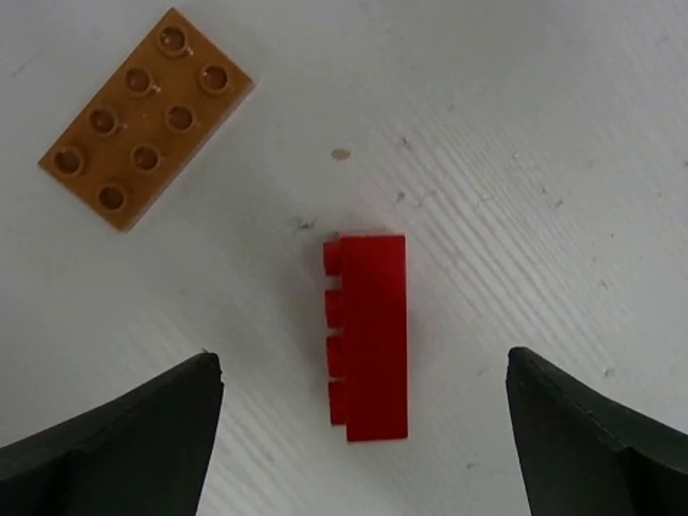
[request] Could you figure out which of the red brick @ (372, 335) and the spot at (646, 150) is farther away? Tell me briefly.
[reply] It's the spot at (646, 150).
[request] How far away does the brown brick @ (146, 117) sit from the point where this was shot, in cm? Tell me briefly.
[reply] Depth: 17.9 cm.
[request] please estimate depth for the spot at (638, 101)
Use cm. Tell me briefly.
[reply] The spot at (638, 101) sits about 19.7 cm away.
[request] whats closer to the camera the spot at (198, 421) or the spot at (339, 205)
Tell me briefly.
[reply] Should be the spot at (198, 421).
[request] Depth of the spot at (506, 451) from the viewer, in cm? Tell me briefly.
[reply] About 20.9 cm.
